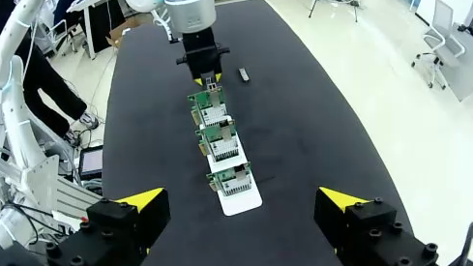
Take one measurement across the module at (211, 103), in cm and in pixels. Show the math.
Real size: about 6.3 cm
Opposite edges: (192, 108), (224, 101)
Size in the image = sqrt((224 - 192)^2 + (108 - 101)^2) = 33 px
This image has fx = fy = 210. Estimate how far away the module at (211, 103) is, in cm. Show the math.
Depth = focal length * real size / size in the image = 210 * 6.3 / 33 = 40.1 cm
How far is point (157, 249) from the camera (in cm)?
32.8
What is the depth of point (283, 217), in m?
0.369
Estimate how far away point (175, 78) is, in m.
0.581
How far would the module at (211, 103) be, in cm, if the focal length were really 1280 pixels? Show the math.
Depth = focal length * real size / size in the image = 1280 * 6.3 / 33 = 244.4 cm
